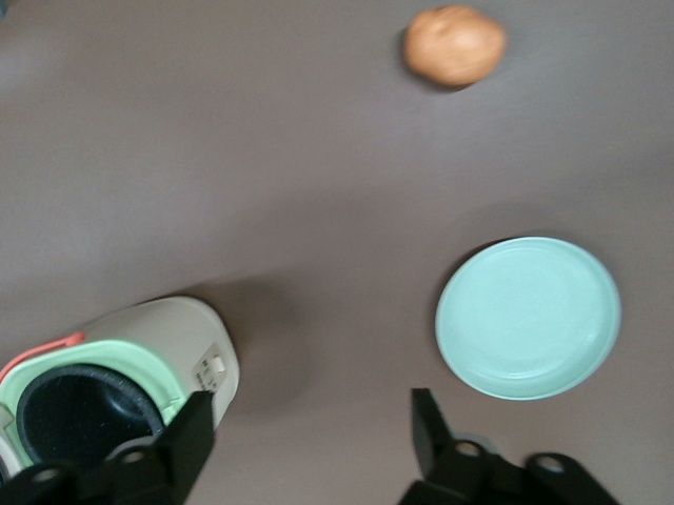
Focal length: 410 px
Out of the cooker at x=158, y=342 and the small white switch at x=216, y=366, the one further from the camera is the small white switch.
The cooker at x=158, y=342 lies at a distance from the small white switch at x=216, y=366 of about 8.4 cm.
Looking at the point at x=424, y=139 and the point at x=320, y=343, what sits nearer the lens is the point at x=424, y=139.
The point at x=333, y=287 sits 49.3 cm from the camera.
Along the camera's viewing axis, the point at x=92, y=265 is 51.2 cm out.
